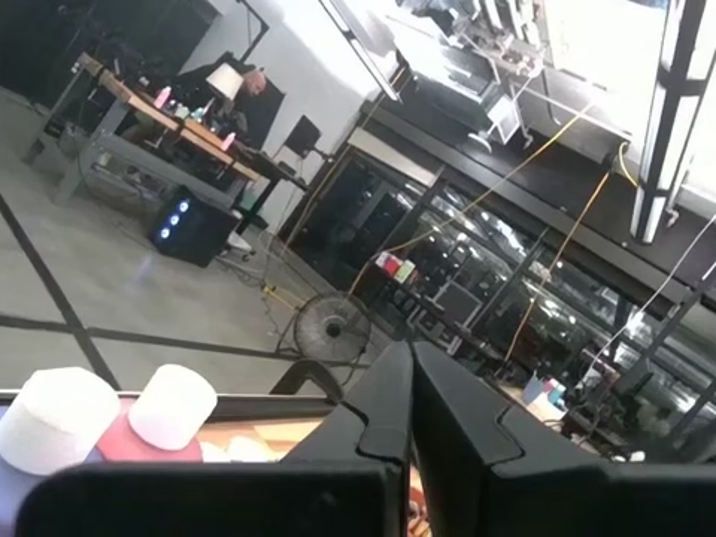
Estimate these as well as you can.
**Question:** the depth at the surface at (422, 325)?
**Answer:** approx. 4215 mm

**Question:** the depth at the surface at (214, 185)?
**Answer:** approx. 3651 mm

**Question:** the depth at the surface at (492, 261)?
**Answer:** approx. 4282 mm

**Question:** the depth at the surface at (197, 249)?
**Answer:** approx. 3579 mm

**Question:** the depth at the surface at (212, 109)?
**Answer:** approx. 3476 mm

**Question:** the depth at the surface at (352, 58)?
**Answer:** approx. 4559 mm

